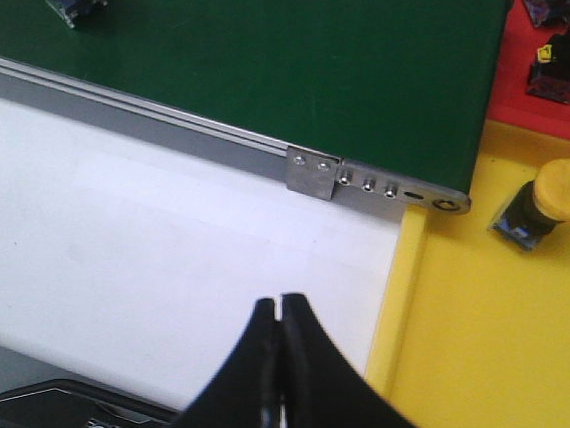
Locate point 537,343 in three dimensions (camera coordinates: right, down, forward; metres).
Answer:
(0.164, 0.084, 0.330)

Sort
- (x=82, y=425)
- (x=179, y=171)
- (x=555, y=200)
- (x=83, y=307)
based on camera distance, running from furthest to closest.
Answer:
(x=82, y=425) > (x=179, y=171) > (x=83, y=307) > (x=555, y=200)

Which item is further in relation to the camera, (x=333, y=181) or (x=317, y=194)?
(x=317, y=194)

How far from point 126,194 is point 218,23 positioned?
0.14m

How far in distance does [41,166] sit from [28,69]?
0.260ft

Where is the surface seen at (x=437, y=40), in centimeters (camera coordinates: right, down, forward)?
(9.9, -11.3, 32.3)

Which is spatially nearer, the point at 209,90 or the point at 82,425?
the point at 209,90

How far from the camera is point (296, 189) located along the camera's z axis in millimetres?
361

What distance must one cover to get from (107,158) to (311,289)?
18.3 cm

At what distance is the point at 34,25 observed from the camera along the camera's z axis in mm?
325

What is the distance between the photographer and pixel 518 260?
34.8 centimetres

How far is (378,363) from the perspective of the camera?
0.30m

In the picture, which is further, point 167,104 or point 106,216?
point 106,216

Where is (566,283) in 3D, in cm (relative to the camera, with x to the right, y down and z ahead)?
(19.1, 4.7, 34.3)

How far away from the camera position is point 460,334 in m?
0.33

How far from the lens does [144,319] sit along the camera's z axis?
33.7cm

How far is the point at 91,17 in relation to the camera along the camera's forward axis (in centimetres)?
32.7

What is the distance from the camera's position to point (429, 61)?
12.53 inches

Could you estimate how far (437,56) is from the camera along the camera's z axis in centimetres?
31.9

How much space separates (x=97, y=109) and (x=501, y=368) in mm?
344

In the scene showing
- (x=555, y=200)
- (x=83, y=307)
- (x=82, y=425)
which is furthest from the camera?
(x=82, y=425)

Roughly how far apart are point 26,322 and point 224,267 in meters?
0.14

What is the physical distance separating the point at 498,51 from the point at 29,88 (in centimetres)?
34.9
